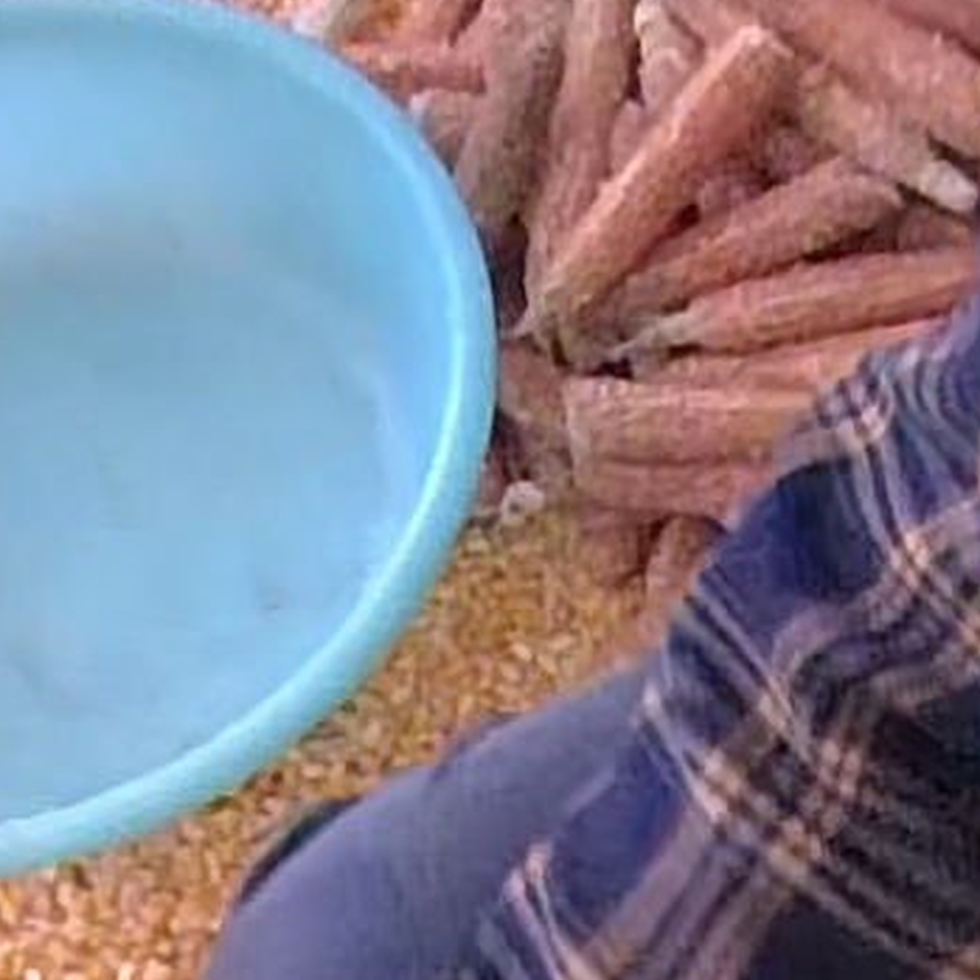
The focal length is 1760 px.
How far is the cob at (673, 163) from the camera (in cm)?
72.2
